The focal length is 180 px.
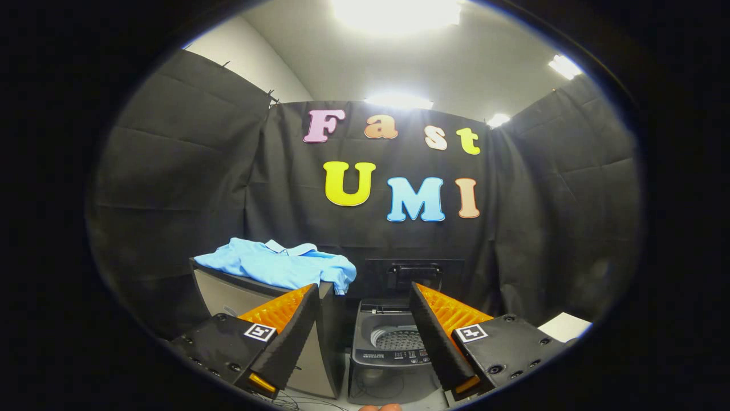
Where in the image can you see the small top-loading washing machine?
(388, 357)

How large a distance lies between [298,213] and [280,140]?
576 millimetres

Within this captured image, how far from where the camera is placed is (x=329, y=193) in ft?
3.66

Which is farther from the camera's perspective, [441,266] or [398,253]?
[398,253]

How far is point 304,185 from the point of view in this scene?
1.07 meters

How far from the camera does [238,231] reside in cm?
82.8

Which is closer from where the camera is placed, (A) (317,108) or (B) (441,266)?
(B) (441,266)

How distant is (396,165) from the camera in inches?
45.24

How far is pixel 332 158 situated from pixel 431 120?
0.81 m

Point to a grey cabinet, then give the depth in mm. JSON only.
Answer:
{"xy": [228, 294], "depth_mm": 262}

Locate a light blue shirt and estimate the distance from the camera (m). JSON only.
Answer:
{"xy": [279, 265], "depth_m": 0.362}

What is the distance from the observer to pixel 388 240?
110.1 centimetres

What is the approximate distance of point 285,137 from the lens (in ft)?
3.43

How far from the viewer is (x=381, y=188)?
114.3 centimetres

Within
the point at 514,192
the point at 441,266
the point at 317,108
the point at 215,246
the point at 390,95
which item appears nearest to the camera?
the point at 441,266

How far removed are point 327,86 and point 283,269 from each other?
280.1cm

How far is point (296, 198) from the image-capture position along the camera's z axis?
104.4 cm

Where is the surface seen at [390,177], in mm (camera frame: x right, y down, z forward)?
(131, -224, 1146)

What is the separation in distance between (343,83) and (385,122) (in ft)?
5.39

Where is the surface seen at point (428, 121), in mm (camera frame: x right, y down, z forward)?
(435, -749, 1191)
